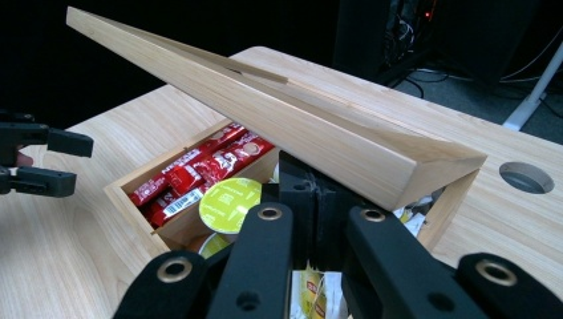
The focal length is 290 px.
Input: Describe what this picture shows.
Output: A dark gripper reaches into a wooden box on a light wood table, with its lid tilted up to show packets and foil-topped capsules inside, while part of another gripper is visible at the left.
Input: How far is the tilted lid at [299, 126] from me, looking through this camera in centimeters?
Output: 9 cm.
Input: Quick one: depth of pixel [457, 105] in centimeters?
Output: 153 cm.
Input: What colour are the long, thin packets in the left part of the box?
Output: The packets are mostly red.
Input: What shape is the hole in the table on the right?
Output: The hole in the table is round.
